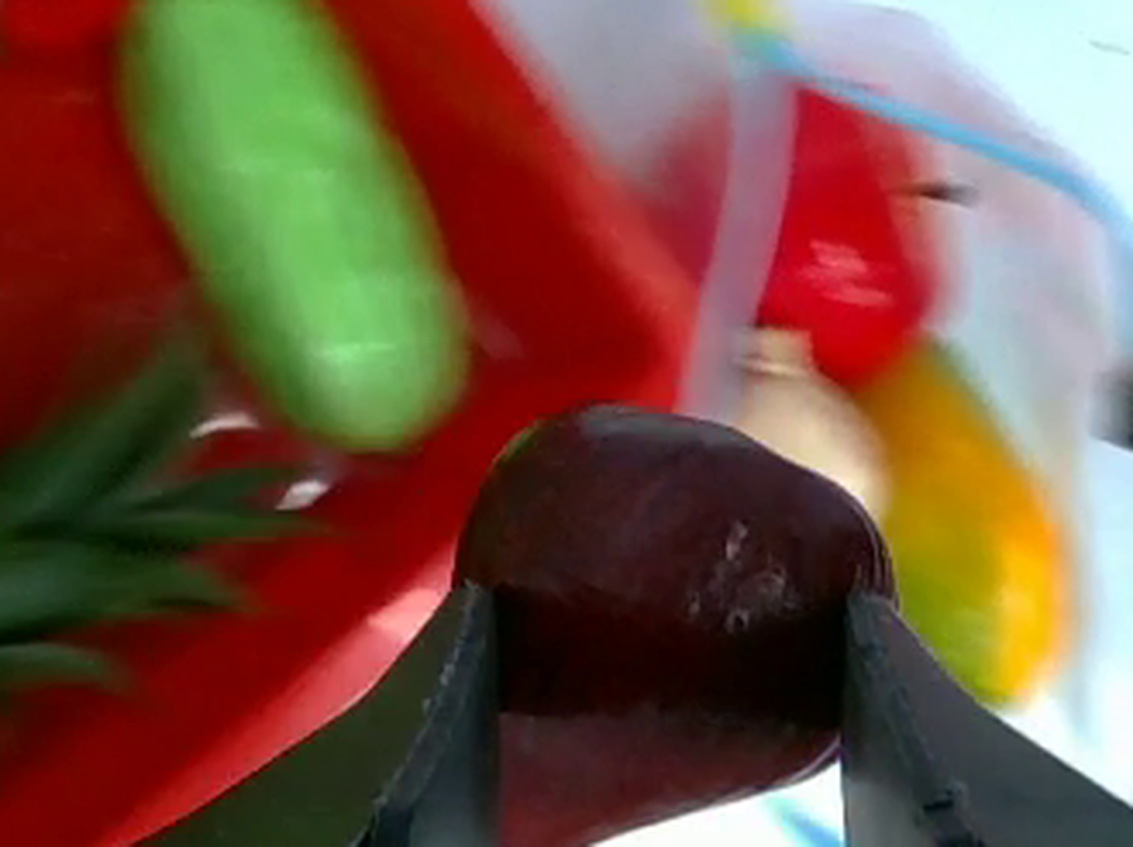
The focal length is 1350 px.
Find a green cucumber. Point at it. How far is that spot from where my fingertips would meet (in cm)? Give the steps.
Where the fingertips would meet: pixel (686, 627), depth ≈ 14.9 cm
Green cucumber: pixel (290, 197), depth ≈ 28.3 cm
Ahead = object depth − fingertip depth = 28.3 − 14.9 = 13.4 cm
Right of the fingertips ≈ -8.5 cm
Down from the fingertips ≈ -7.3 cm
Total distance = √(ahead² + right² + down²) = √(13.4² + (-8.5)² + (-7.3)²) = 17.5 cm
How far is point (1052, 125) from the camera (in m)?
0.432
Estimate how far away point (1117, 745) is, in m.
0.444
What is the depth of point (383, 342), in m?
0.293
